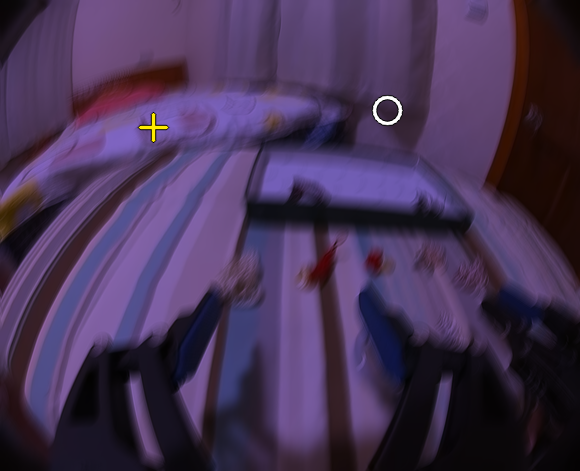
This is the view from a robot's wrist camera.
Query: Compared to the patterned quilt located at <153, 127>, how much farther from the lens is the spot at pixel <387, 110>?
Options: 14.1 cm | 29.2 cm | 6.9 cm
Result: 29.2 cm
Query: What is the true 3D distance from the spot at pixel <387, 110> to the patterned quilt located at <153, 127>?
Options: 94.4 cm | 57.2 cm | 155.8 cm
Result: 94.4 cm
